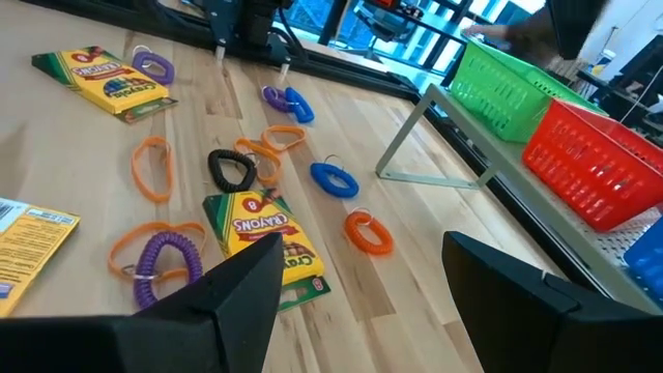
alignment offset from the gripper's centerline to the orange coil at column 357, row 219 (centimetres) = right: 1.1 / down: 10.6
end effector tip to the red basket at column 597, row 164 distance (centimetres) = 23.8
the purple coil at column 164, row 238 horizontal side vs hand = left
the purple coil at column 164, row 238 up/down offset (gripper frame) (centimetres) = down: 6.2
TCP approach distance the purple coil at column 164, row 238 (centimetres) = 11.0
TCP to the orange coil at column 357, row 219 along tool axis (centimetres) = 23.0
